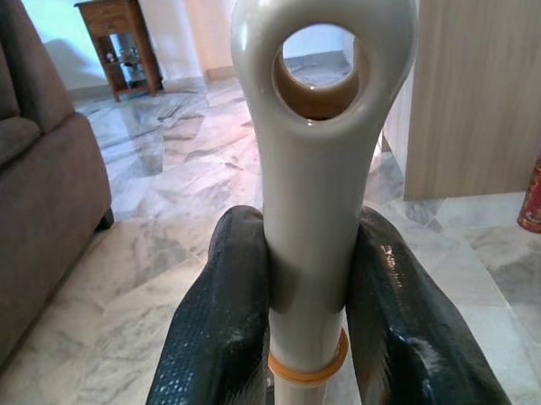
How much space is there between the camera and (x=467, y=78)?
1.056 metres

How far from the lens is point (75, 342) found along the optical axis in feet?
3.368

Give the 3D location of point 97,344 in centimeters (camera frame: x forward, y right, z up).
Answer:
(100.7, -46.9, -38.4)

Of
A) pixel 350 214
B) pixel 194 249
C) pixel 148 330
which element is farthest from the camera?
pixel 194 249

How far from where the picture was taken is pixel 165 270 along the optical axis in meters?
1.211

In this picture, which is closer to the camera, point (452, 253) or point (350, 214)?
point (350, 214)

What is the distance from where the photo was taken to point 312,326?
9.1 centimetres

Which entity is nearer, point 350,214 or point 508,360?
point 350,214

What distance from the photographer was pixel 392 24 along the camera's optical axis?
66mm

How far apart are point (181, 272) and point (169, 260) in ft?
0.292

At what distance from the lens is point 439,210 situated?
126.1 centimetres

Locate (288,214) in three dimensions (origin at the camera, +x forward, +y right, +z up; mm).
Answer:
(72, 4, -2)

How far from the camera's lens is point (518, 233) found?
1.119 meters

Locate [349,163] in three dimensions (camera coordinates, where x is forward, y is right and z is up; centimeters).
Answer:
(6.5, 1.4, 0.7)

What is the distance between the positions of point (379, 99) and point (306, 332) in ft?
0.197

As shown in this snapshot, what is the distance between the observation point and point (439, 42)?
100.4cm

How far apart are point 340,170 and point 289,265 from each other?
0.081 ft

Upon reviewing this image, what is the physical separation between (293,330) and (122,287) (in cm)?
120.2

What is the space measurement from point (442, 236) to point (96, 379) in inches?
41.39

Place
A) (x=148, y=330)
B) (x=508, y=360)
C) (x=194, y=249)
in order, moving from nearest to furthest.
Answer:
(x=508, y=360), (x=148, y=330), (x=194, y=249)

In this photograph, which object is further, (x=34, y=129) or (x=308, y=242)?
(x=34, y=129)

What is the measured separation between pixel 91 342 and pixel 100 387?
15.3 cm

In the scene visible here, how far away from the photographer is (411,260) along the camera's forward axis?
75 millimetres
